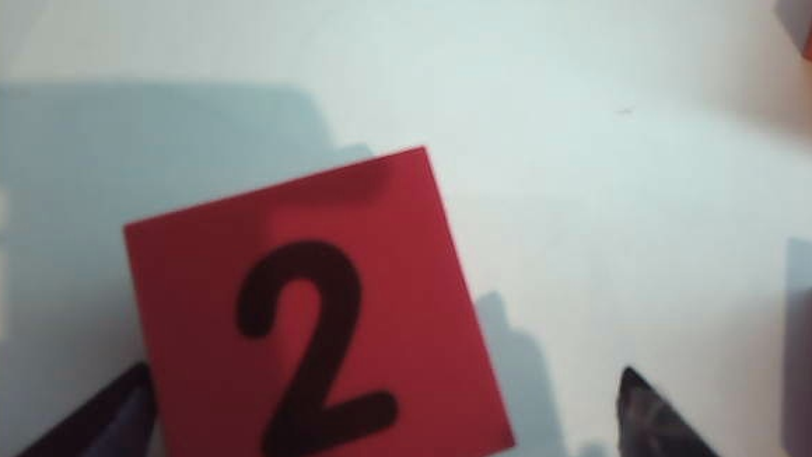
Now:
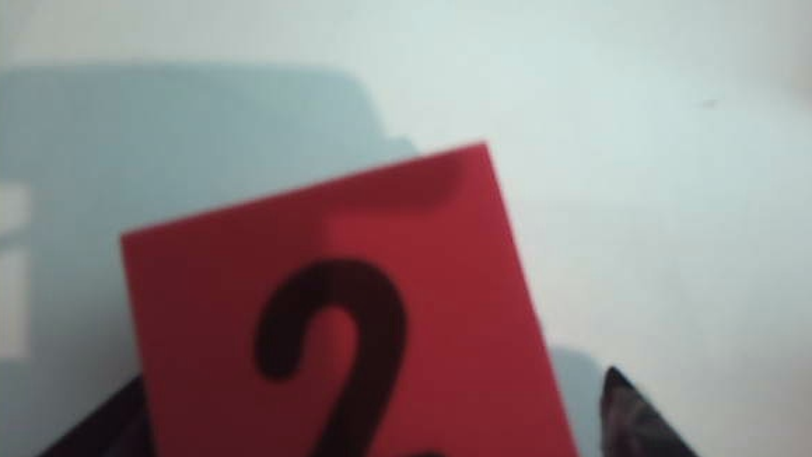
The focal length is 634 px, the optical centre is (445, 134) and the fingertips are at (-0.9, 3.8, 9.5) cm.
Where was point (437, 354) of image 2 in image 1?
[386, 315]
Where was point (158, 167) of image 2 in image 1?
[143, 172]
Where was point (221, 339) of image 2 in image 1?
[210, 307]
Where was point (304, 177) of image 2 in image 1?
[275, 176]
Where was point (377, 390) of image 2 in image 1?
[337, 344]
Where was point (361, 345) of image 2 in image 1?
[323, 309]
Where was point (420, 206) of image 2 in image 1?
[371, 199]
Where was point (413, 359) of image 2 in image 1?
[366, 319]
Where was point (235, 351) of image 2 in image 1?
[221, 315]
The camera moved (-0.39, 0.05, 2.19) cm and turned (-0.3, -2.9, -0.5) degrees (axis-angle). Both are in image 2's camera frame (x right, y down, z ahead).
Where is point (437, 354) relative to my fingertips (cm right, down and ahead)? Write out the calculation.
Match in image 1: (386, 315)
Lens distortion: small
With the camera's turn undone = (386, 315) rotated by (0.3, 2.9, 0.5) degrees = (417, 310)
Shift in y = 310 - 354 = -44 px
Pixels from centre = 310 - 134 = 176 px
Depth = (focal length * move down - pixels from centre * move ahead) / shift = (634 * 0.05 - 176 * 2.19) / (-44) = (31.7 - 385.44) / (-44) = -353.74 / (-44) = 8.0 cm
Right of the camera = (x - centre x) * depth / focal length = (437 - 445) * 8.0 / 634 = -0.1 cm
Down from the camera = (y - centre y) * depth / focal length = (354 - 134) * 8.0 / 634 = 2.8 cm
Offset = (right, down, depth) - fingertips = (-0.1, 2.8, 8.0) - (-0.9, 3.8, 9.5) = (0.8, -1.0, -1.5) cm
Would closing now pinch that exact spot? maybe
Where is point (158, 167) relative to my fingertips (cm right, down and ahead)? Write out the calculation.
Match in image 1: (143, 172)
Lens distortion: small
With the camera's turn undone = (143, 172) rotated by (0.3, 2.9, 0.5) degrees = (181, 165)
Shift in x = 181 - 158 = 23 px
Pixels from centre = 181 - 445 = -264 px
Depth = (focal length * move right - pixels from centre * move ahead) / shift = (634 * (-0.39) - (-264) * 2.19) / 23 = (-247.26 - (-578.16)) / 23 = 330.9 / 23 = 14.4 cm
Right of the camera = (x - centre x) * depth / focal length = (158 - 445) * 14.4 / 634 = -6.5 cm
Down from the camera = (y - centre y) * depth / focal length = (167 - 134) * 14.4 / 634 = 0.7 cm
Offset = (right, down, depth) - fingertips = (-6.5, 0.7, 14.4) - (-0.9, 3.8, 9.5) = (-5.6, -3.1, 4.9) cm
Would closing now pinch that exact spot? no
